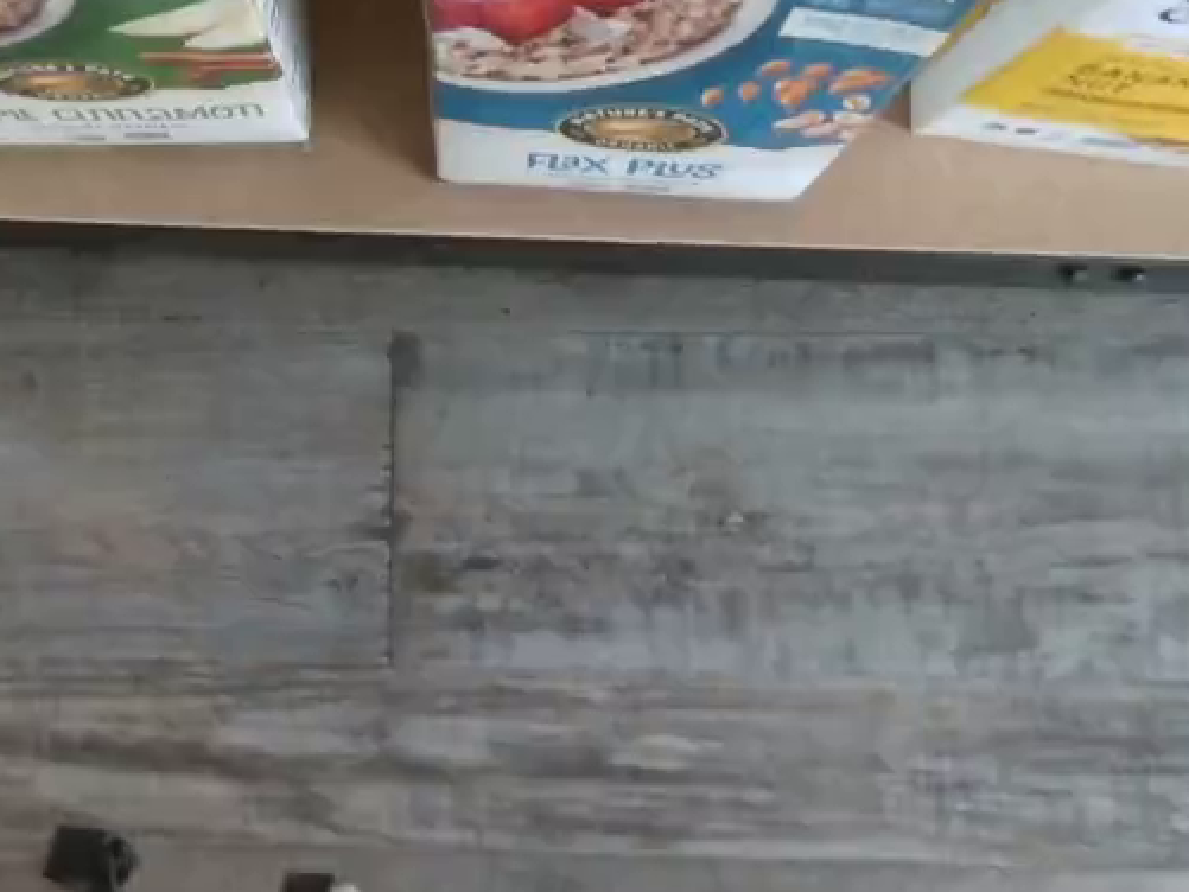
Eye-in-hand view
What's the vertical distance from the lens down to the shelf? 49.9 centimetres
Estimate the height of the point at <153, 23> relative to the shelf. 13.1 centimetres
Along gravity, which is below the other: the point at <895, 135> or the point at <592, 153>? the point at <895, 135>
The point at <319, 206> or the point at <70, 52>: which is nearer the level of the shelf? the point at <319, 206>
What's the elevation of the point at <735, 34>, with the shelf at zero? 15.3 centimetres
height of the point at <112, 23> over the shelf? 13.2 centimetres
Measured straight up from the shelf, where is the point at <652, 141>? 7.5 centimetres
